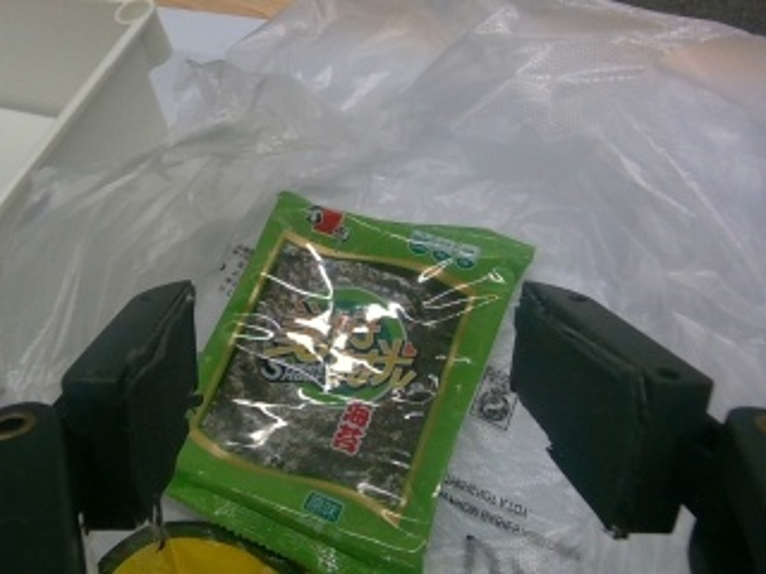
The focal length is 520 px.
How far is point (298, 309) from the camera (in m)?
0.216
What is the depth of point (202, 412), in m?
0.202
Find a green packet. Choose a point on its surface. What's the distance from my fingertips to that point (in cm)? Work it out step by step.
Where the fingertips would meet: pixel (351, 316), depth ≈ 11.2 cm
Green packet: pixel (343, 355), depth ≈ 20.6 cm
Forward = object depth − fingertip depth = 20.6 − 11.2 = 9.4 cm
Right of the fingertips ≈ 0.4 cm
Down from the fingertips ≈ 2.1 cm
Total distance = √(forward² + right² + down²) = √(9.4² + 0.4² + 2.1²) = 9.6 cm
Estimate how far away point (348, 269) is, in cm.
22.0
